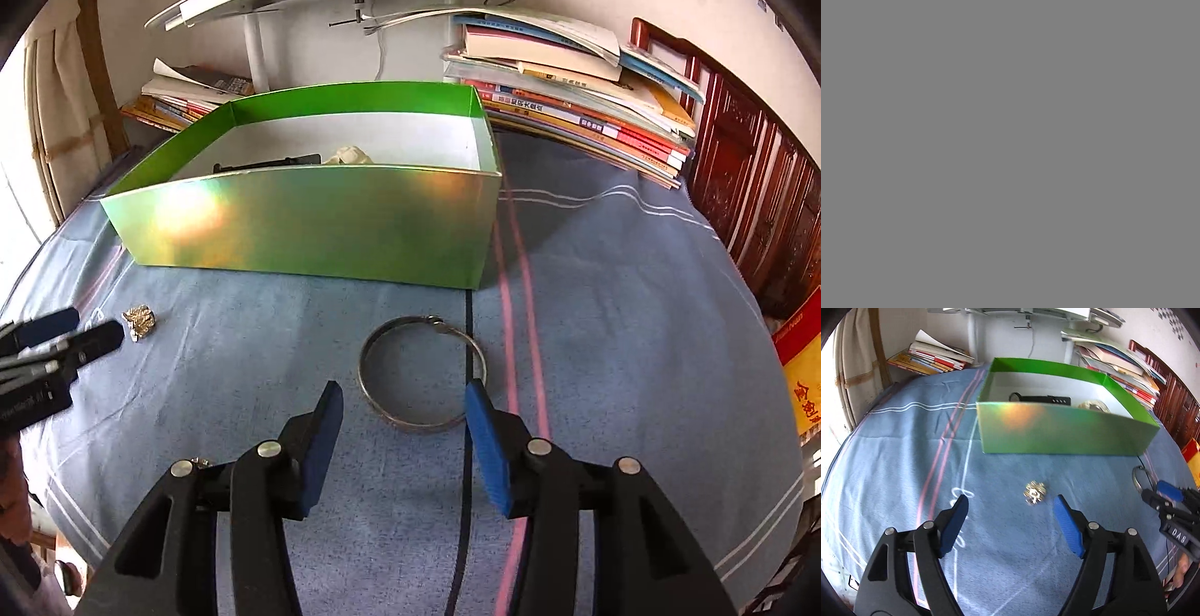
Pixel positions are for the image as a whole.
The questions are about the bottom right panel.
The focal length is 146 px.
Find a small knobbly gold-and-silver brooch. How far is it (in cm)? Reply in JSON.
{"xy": [1034, 492], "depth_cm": 14.1}
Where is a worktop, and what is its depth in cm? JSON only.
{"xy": [892, 462], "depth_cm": 16.9}
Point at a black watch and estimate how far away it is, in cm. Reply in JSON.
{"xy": [1039, 399], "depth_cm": 23.3}
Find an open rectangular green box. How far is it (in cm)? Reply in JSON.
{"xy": [1058, 431], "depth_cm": 15.1}
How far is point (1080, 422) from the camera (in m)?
0.140
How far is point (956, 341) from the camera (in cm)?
39.7
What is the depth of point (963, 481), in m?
0.158
